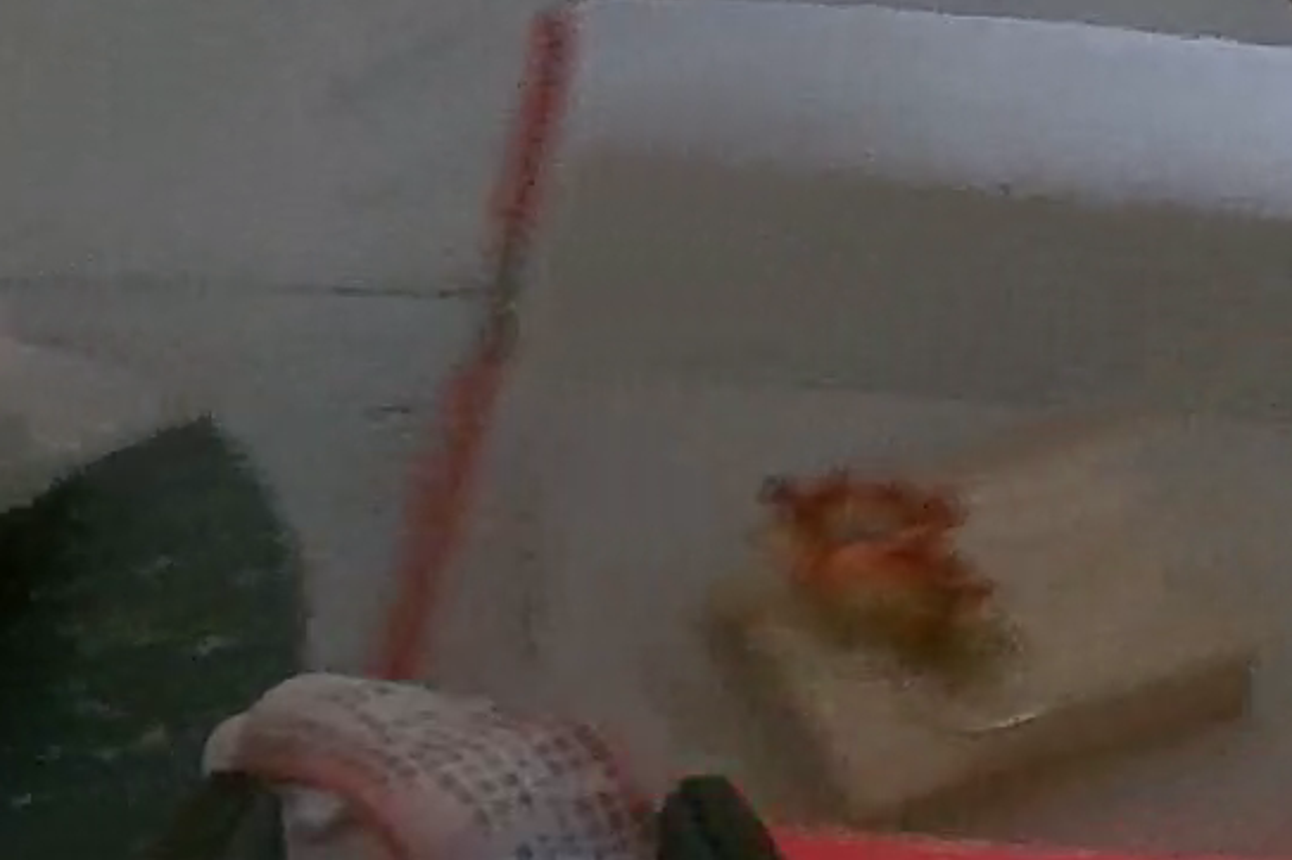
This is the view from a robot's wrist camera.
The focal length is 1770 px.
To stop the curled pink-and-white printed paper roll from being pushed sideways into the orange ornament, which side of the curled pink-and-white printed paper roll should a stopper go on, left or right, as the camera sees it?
Right
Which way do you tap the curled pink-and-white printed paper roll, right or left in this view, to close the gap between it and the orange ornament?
Right
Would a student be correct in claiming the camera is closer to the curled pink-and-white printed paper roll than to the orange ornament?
Yes
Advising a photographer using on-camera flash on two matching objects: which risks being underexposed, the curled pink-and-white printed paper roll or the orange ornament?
The orange ornament
